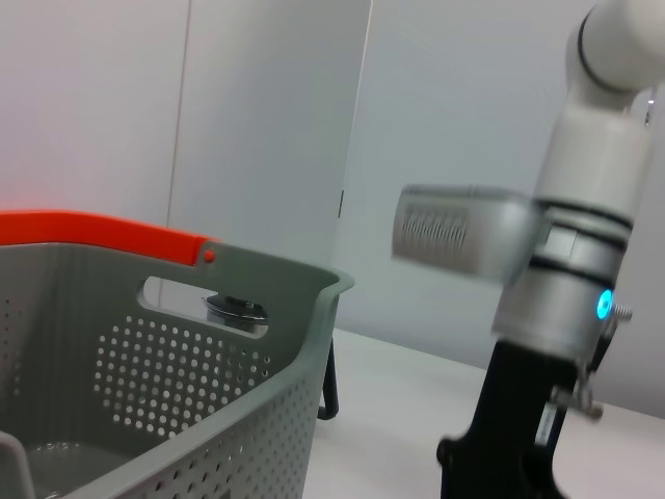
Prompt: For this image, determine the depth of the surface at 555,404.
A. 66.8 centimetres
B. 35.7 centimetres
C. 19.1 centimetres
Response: B.

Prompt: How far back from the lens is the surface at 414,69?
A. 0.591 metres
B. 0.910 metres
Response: B.

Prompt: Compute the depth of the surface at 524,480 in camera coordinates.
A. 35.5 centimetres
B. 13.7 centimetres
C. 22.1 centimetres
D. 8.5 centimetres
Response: A.

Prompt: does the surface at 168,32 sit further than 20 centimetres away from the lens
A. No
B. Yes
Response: B.

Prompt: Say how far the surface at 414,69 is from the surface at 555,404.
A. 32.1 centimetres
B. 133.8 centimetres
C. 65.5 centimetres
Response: C.

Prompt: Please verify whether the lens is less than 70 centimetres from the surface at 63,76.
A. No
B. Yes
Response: B.

